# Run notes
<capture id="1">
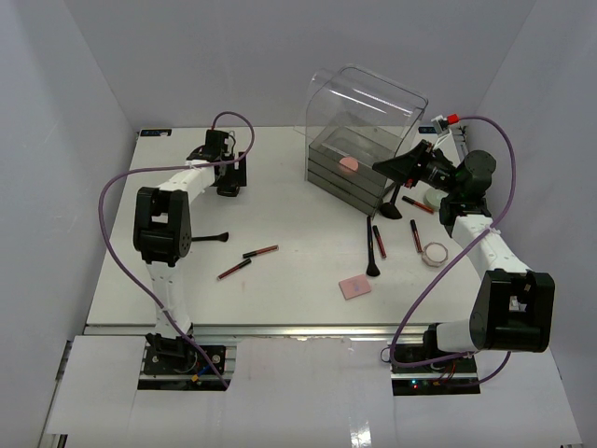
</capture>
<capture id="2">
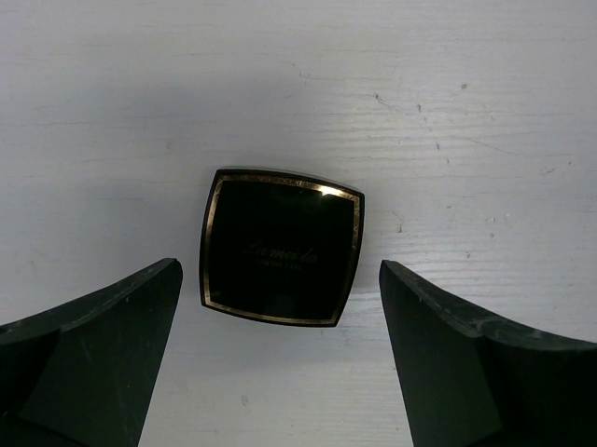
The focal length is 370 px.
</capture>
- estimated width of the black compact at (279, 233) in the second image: 67 mm
